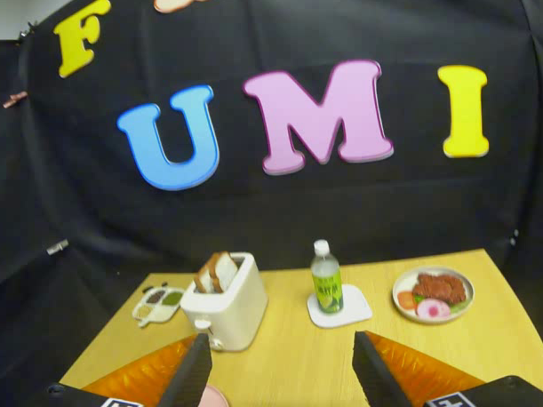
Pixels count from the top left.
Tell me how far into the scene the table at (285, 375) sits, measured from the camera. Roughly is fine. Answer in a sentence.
In this image, the depth of the table at (285, 375) is roughly 49cm.
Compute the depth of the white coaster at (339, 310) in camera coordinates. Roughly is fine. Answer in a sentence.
The depth of the white coaster at (339, 310) is 62cm.
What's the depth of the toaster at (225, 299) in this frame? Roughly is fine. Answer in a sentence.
The distance between the lens and the toaster at (225, 299) is 55cm.
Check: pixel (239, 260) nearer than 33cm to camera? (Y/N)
N
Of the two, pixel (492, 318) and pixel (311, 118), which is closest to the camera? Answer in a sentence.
In the depth comparison of pixel (492, 318) and pixel (311, 118), the closer one is pixel (492, 318).
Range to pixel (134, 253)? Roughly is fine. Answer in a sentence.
Pixel (134, 253) is at a depth of 110cm.
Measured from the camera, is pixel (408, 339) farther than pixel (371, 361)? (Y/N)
Y
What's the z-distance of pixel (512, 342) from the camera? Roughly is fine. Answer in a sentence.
From the lens, pixel (512, 342) is about 37cm away.
